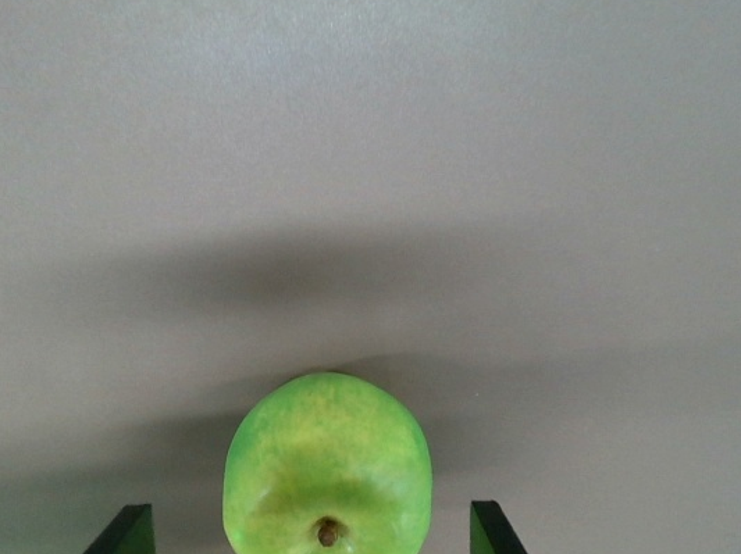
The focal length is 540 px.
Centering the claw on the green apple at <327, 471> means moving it 0.4 cm to the right and 0.8 cm up.
